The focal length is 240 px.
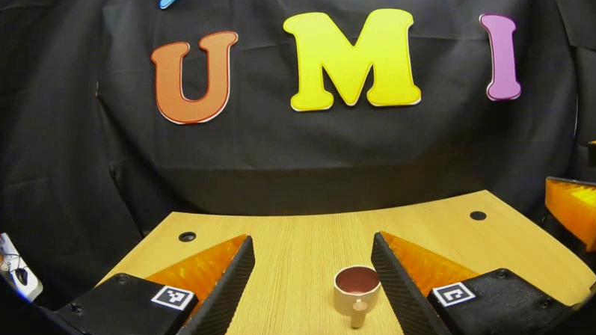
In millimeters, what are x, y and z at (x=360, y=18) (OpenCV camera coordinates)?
(152, -418, 471)

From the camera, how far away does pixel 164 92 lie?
564mm

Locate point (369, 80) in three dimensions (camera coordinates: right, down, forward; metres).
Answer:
(0.173, -0.237, 0.524)

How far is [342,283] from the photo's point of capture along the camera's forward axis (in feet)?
1.099

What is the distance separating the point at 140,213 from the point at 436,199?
0.925 meters

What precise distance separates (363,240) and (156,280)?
1.593 feet

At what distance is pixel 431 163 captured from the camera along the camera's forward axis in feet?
1.874

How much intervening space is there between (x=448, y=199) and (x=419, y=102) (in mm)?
337

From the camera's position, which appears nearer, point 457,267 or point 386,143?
point 457,267

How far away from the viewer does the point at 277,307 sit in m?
0.347

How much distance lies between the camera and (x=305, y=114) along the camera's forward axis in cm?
56.6

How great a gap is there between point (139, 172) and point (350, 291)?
67.1cm

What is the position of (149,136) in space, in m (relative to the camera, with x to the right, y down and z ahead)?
(-0.431, -0.087, 0.590)

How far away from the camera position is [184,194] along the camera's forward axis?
654 mm

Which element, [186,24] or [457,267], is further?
[186,24]

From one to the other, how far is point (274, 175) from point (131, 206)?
0.509 m

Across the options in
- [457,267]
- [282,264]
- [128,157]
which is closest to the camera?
[457,267]

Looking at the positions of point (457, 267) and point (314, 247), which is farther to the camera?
point (314, 247)

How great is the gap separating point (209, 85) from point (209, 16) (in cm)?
24.2

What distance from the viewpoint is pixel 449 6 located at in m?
0.412

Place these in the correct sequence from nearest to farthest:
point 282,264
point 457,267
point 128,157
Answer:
point 457,267, point 282,264, point 128,157

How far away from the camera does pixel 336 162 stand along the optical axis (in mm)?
586

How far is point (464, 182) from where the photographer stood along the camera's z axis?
1.919ft
